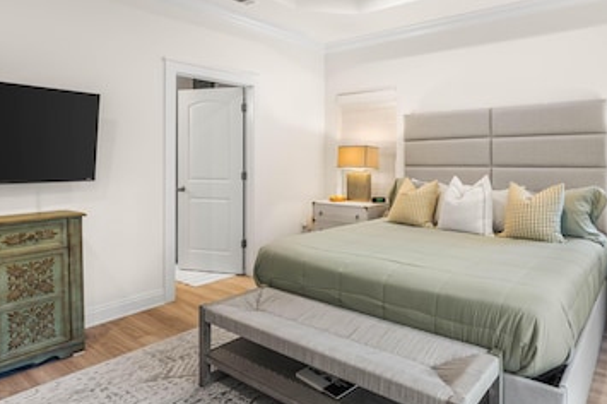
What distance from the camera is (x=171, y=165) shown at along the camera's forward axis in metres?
3.97

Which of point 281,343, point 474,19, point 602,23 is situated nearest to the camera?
point 281,343

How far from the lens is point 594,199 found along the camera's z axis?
2.91 m

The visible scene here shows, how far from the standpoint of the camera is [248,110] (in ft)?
15.0

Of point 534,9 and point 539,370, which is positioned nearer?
point 539,370

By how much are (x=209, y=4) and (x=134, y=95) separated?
108cm

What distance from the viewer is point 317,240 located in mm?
3002

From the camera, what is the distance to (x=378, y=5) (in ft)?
12.2

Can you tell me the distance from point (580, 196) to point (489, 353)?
6.11ft

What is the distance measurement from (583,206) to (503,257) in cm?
107

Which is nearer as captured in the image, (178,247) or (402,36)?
(402,36)

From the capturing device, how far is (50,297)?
3096 mm

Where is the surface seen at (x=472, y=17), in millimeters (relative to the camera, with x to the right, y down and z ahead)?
(1632, -1770, 3745)

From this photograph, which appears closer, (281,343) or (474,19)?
(281,343)

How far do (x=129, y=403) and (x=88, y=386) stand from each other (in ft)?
1.19

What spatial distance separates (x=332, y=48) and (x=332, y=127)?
96cm

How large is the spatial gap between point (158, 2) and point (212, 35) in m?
0.54

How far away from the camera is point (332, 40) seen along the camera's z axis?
16.1 feet

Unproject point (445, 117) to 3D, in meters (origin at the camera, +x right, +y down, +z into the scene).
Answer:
(1.43, -0.85, 4.02)

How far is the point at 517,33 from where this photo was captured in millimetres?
3494

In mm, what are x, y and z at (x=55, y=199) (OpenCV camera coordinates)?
(-1673, -49, 3406)

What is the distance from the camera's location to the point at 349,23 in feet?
13.6

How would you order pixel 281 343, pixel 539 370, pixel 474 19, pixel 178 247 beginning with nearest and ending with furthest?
pixel 539 370 → pixel 281 343 → pixel 474 19 → pixel 178 247
